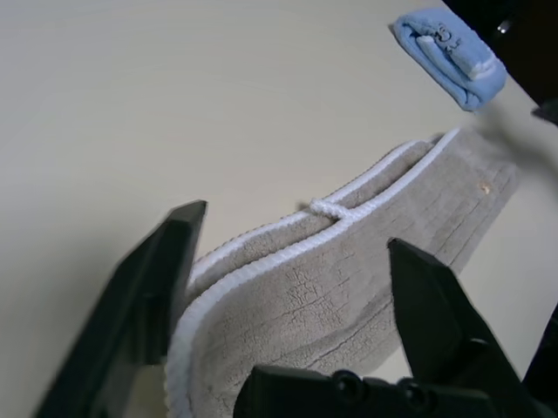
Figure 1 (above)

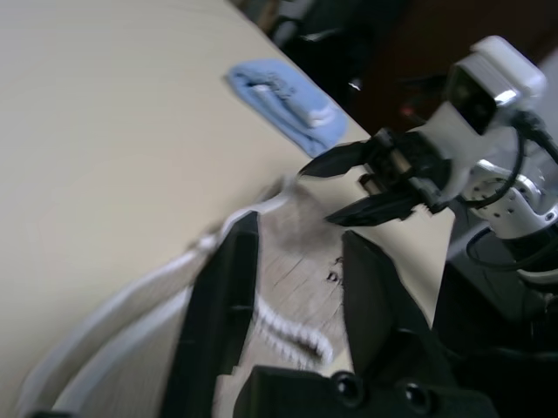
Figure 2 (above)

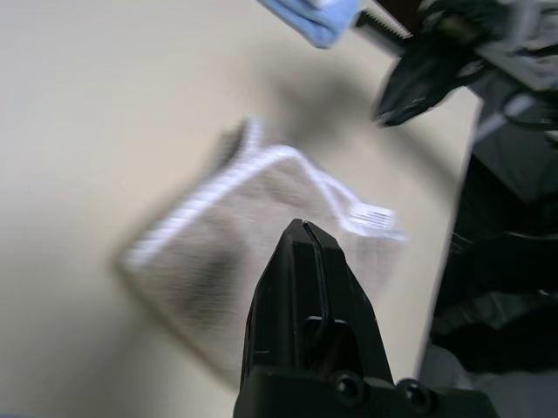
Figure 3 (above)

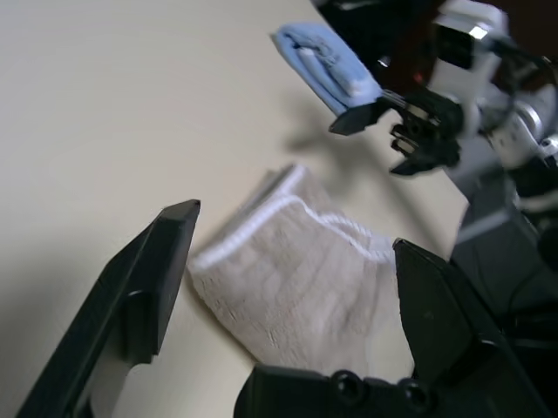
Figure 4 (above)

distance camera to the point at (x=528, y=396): 68 mm
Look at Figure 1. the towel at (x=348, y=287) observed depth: 256 mm
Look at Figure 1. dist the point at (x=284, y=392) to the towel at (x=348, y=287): 202 mm
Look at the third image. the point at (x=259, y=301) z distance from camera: 91 mm
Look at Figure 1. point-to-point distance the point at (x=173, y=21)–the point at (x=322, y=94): 168 mm
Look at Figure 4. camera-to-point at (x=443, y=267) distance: 99 mm
